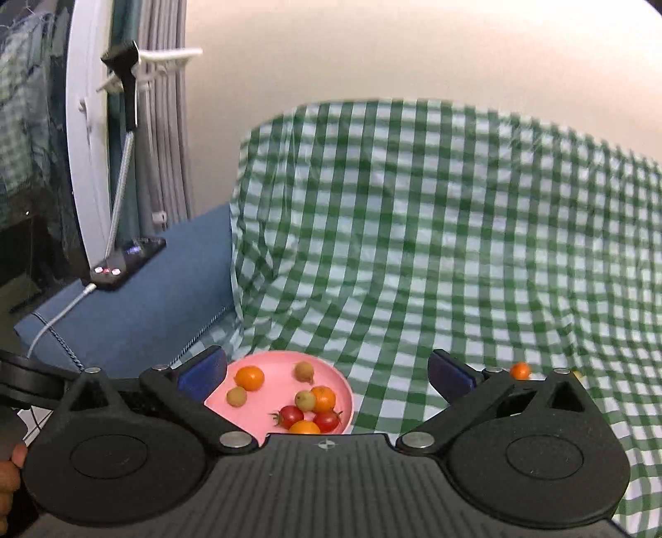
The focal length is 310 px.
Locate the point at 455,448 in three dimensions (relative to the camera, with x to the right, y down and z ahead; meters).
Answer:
(0.026, 0.034, 0.051)

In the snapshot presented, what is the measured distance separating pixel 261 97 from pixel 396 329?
807 millimetres

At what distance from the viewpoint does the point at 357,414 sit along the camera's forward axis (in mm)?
393

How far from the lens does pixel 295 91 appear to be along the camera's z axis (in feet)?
2.680

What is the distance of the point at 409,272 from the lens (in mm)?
687

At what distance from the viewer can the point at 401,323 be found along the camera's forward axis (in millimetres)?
574

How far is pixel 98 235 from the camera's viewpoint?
925 mm

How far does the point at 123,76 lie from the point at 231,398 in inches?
31.99

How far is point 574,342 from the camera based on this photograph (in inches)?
18.46

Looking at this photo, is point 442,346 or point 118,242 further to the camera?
point 118,242

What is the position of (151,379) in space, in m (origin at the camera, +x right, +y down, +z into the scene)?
(-0.052, 0.030, 0.077)

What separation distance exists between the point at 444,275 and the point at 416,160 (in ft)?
0.895

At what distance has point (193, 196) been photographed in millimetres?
1087

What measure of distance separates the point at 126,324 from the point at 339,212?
0.518 meters

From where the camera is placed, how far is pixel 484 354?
0.486 m

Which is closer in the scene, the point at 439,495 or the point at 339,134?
the point at 439,495

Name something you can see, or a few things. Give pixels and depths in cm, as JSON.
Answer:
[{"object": "plain cream wall", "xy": [393, 50], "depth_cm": 68.3}]

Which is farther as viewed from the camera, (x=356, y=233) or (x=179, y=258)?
(x=356, y=233)
